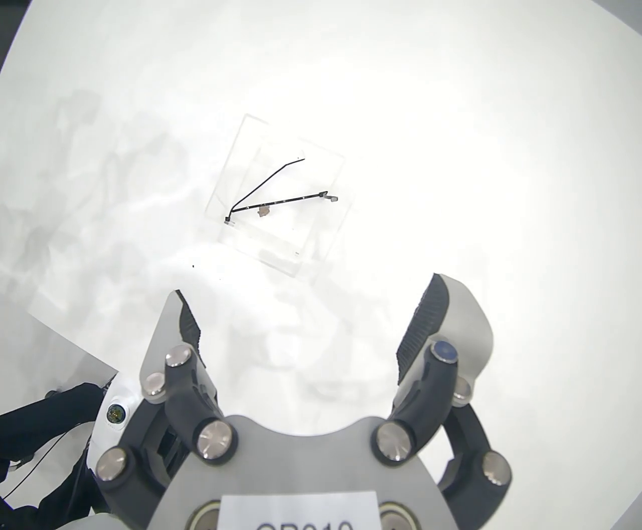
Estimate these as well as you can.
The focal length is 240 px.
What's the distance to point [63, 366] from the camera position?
approx. 0.789 m

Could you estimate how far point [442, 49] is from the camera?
approx. 0.223 m

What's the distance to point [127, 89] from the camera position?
approx. 0.247 m

